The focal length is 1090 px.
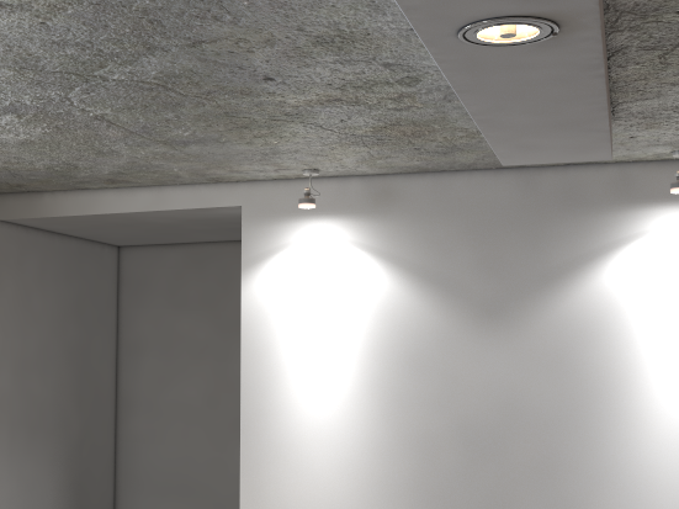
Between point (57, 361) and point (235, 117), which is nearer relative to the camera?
point (235, 117)

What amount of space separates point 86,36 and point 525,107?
1182mm

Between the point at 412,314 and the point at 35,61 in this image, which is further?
the point at 412,314

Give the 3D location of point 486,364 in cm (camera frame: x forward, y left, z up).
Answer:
(471, -62, -47)

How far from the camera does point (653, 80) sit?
3288 millimetres

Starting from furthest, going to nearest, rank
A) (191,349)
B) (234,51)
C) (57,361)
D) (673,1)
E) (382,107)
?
(191,349) > (57,361) > (382,107) > (234,51) > (673,1)

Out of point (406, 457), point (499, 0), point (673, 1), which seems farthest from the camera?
point (406, 457)

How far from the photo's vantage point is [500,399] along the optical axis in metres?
4.68

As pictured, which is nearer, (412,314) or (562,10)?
(562,10)

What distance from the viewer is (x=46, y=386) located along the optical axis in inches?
228

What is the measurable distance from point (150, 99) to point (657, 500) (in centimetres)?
261

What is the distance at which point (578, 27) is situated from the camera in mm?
2280

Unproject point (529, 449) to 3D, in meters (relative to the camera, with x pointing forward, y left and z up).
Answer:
(4.63, -0.79, -0.81)

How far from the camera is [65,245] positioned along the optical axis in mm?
6031

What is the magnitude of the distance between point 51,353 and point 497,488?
2.56 m

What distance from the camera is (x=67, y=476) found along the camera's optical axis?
598cm

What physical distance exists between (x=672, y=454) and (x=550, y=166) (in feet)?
4.17

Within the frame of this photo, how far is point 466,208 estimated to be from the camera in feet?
15.7

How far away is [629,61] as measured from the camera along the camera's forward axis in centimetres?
306

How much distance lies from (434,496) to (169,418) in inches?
90.0

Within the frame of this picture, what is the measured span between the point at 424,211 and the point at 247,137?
1.09 meters

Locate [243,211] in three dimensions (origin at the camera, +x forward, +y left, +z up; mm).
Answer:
(5046, 447, 200)

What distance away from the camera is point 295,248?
4.97 m
